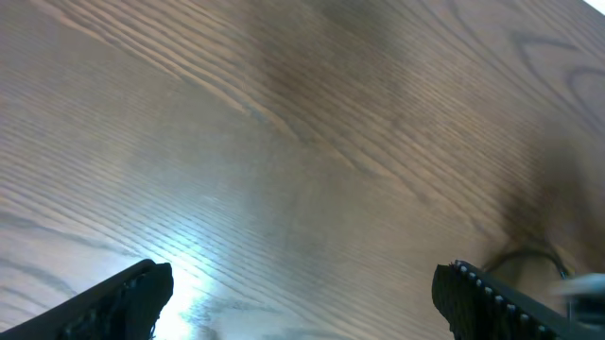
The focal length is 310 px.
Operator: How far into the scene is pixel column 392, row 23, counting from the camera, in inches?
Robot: About 14.4 in
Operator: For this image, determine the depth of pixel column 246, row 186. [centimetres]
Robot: About 33.5 cm
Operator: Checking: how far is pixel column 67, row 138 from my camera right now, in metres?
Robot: About 0.303 m
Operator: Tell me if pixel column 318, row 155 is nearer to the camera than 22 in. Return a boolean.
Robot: True
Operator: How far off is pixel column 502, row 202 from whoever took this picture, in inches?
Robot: About 15.5 in
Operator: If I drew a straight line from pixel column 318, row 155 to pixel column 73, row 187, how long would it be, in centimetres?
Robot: About 25.3 cm
